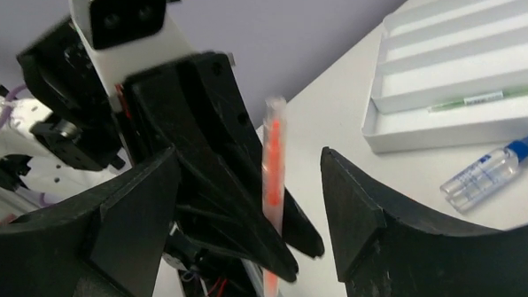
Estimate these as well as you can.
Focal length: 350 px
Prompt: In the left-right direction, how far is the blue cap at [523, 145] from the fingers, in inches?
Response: 12.1 inches right

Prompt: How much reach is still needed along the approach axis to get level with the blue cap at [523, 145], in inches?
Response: 5.8 inches

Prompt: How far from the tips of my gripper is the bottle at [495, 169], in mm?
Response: 374 millimetres

